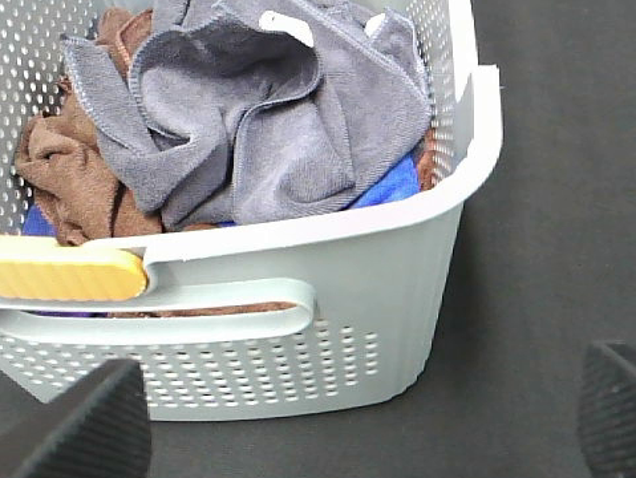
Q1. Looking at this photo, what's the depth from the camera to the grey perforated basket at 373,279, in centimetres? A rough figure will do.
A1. The depth is 24 centimetres.

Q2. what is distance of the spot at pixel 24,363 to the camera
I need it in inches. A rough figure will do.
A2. Roughly 12 inches.

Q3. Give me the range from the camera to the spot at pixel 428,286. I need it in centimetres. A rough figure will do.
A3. Looks like 26 centimetres.

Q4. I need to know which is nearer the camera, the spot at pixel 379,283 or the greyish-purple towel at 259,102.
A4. Closer: the spot at pixel 379,283

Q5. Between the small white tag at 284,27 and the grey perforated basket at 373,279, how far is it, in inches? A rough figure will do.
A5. It's about 8 inches.

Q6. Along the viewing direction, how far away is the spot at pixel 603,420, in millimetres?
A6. Close to 109 millimetres.

